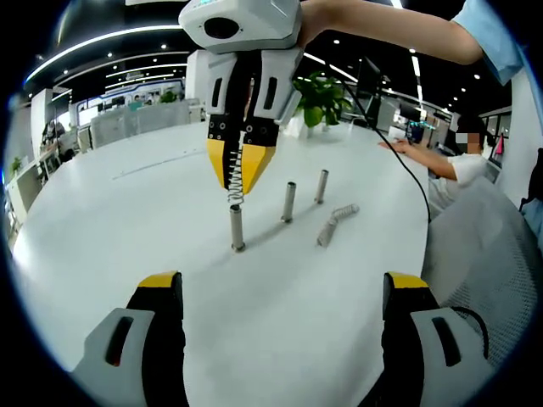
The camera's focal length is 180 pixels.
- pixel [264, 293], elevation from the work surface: 0 mm
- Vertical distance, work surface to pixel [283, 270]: 0 mm
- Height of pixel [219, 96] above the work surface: 158 mm
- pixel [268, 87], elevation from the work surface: 166 mm
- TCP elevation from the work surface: 48 mm
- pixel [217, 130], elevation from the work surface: 129 mm
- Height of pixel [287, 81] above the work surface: 172 mm
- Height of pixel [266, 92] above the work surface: 162 mm
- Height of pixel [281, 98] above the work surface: 158 mm
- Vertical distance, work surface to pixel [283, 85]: 168 mm
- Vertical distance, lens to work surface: 158 mm
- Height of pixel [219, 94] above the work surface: 160 mm
